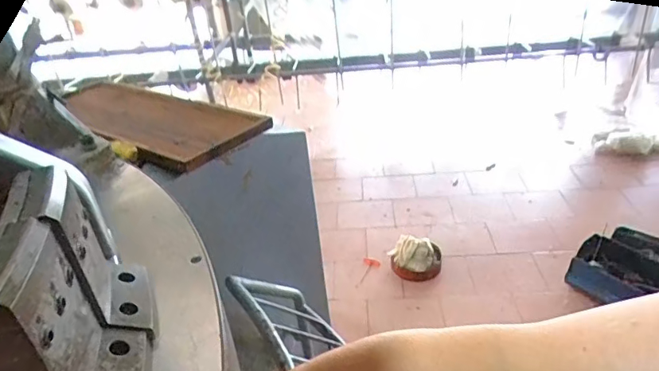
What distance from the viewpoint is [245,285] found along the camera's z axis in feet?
2.55

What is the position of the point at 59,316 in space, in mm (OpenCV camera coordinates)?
(-172, 83, 312)

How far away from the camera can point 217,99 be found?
7.646 ft

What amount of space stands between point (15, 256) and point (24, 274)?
1.4 centimetres

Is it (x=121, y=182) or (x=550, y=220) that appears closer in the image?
(x=121, y=182)

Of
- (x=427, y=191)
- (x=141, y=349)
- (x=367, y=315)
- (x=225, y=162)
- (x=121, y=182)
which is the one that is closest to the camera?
(x=141, y=349)

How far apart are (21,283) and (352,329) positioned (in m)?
1.67

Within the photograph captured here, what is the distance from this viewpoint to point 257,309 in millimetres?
712

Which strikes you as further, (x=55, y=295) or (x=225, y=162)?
(x=225, y=162)

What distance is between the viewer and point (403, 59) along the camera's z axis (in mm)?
2344

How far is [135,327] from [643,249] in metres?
2.31

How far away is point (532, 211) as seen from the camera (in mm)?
2560

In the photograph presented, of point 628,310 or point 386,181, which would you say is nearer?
point 628,310

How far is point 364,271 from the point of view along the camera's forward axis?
226.0 cm

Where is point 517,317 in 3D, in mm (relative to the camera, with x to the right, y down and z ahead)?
(816, 571, 2127)

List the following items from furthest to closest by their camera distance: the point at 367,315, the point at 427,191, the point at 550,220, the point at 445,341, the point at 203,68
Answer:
the point at 427,191 → the point at 550,220 → the point at 203,68 → the point at 367,315 → the point at 445,341

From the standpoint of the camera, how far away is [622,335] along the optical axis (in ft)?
0.86

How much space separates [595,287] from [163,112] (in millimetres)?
1955

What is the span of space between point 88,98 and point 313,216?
19.01 inches

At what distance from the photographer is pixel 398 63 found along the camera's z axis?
2267 mm

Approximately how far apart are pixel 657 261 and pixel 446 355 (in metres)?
2.23

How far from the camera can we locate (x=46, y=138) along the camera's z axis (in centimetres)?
65.1

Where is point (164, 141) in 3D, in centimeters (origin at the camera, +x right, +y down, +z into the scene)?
(-25.5, -6.8, 75.8)
